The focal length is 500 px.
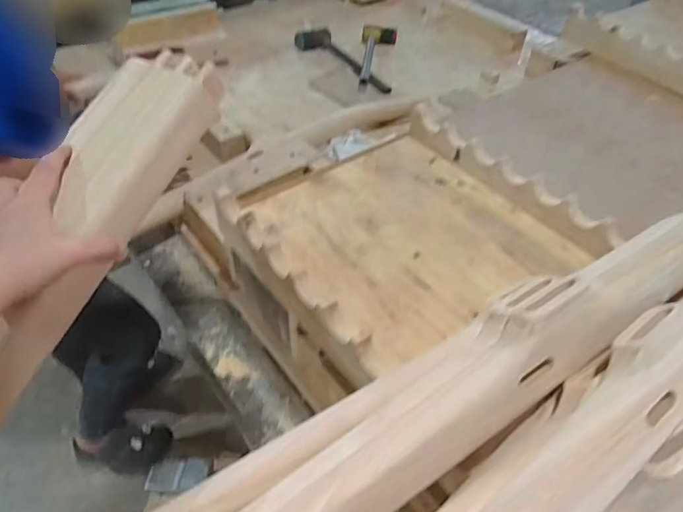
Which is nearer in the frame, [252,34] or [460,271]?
[460,271]

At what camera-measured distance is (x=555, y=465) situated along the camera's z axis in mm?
278

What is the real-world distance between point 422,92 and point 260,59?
432 mm

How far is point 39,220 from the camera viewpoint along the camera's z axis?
39.3 cm

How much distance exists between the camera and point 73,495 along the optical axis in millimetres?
1304

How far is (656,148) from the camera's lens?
2.591ft

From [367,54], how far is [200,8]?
407 mm

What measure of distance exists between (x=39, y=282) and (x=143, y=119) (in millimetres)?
164

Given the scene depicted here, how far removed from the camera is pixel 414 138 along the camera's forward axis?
749 mm

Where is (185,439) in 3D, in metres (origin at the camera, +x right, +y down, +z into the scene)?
(-0.424, 0.497, 1.347)

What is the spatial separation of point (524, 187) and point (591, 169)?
212 mm

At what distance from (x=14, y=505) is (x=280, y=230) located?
118.6cm

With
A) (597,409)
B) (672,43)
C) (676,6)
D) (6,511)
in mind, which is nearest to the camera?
(597,409)

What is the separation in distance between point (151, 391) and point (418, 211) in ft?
3.69

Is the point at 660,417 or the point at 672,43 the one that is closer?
the point at 660,417

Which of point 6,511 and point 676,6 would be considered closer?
point 676,6

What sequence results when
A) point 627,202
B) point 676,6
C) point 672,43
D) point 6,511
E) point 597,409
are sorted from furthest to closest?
point 6,511 → point 676,6 → point 672,43 → point 627,202 → point 597,409

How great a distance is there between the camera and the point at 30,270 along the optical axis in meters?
0.36

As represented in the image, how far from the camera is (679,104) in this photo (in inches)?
34.55

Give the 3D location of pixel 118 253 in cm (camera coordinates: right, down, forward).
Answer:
(-19.0, -0.3, 42.2)

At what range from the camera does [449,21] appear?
4.625ft

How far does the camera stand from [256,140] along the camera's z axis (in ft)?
3.09

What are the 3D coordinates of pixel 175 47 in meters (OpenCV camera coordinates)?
(-0.385, -0.485, 1.152)
